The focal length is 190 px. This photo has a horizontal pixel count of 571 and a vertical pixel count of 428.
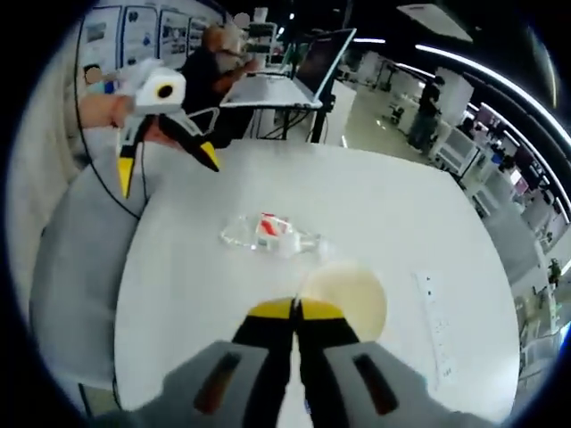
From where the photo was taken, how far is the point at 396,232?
0.385 m

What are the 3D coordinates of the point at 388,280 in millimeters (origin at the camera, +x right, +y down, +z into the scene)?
(176, 120, 305)

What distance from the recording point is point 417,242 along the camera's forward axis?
1.233 ft

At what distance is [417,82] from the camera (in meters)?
3.239

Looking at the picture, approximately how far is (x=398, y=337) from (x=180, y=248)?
1.340ft

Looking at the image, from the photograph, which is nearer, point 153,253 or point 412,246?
point 153,253

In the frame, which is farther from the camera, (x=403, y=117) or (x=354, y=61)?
(x=354, y=61)

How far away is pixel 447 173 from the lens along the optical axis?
70.9cm

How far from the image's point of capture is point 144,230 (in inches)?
11.16

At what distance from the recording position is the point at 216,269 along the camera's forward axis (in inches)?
10.72

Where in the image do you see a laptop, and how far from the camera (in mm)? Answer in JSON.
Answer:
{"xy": [317, 63], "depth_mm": 423}

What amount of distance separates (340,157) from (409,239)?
1.038 feet

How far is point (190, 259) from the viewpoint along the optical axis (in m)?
0.273

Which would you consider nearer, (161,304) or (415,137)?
(161,304)

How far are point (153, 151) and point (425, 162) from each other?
3.434m

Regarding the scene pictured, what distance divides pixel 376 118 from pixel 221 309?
14.678ft

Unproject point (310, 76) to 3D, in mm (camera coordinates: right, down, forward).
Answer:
(48, -434, 460)

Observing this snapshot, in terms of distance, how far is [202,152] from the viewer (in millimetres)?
231
